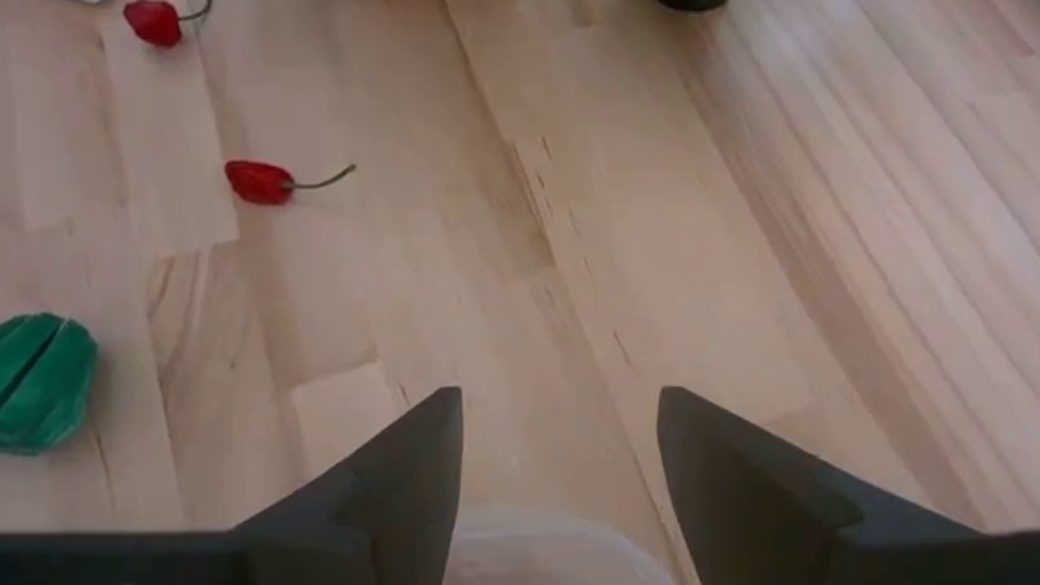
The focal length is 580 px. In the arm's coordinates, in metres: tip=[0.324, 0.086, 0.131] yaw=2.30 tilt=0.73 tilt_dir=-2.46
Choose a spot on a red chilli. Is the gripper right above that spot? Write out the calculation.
Red chilli: pixel (264, 179)
Where the gripper would land: (523, 473)
Error right in the image: about -0.124 m
Error up in the image: about 0.133 m
Image right, in the arm's axes = (cos(yaw), sin(yaw)) = (cos(2.30), sin(2.30)) = (-0.666, 0.746)
Image up, in the arm's axes = (-sin(yaw), cos(yaw)) = (-0.746, -0.666)
Move = error right * image right + error up * image up = -0.124 * (-0.666, 0.746) + 0.133 * (-0.746, -0.666) = (-0.017, -0.181) m
New position = tip + move = (0.324, 0.086) + (-0.017, -0.181) = (0.307, -0.095) m
Distance to move = sqrt((-0.017)^2 + (-0.181)^2) = 0.182 m
Lined up (within 0.02 m)? 0.182 >= 0.02, so no
